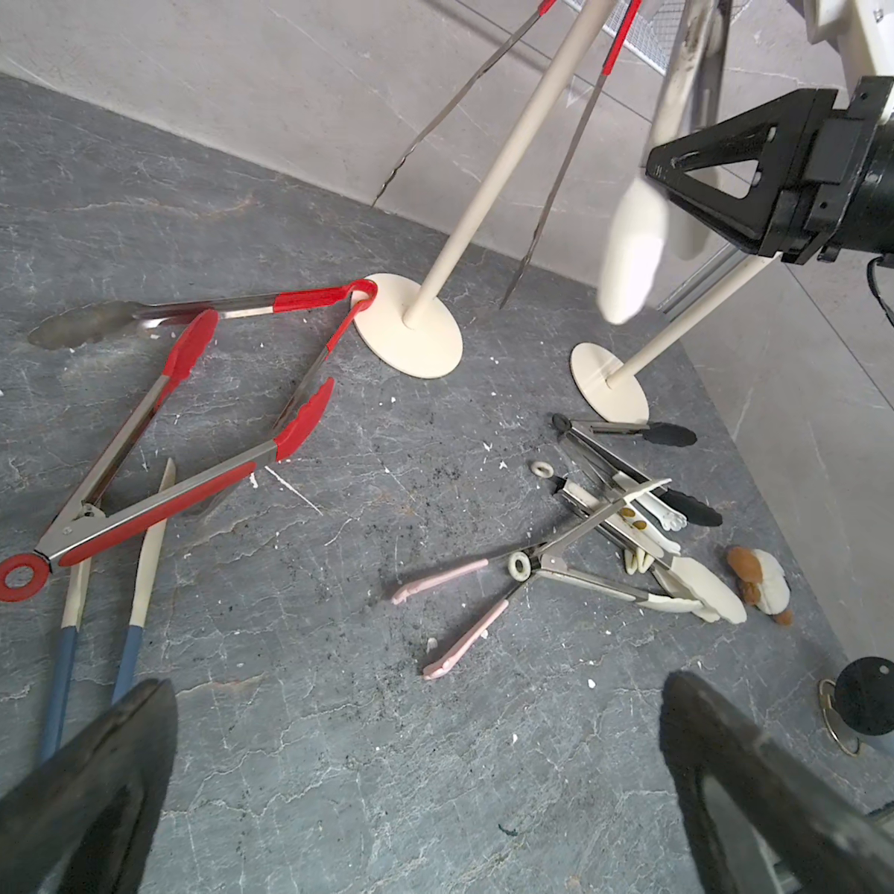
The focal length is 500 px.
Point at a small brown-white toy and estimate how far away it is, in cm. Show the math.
Location: (755, 563)
Endpoints: (748, 548), (779, 623)
Apparent span = sqrt((779 - 748)**2 + (623 - 548)**2) = 81 px
Physical span ~ 9.2 cm
Distance = focal length * physical span / apparent span = 500 * 9.2 / 81 = 56.8 cm
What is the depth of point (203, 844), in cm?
27.2
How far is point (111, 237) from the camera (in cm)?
43.9
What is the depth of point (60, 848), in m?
0.07
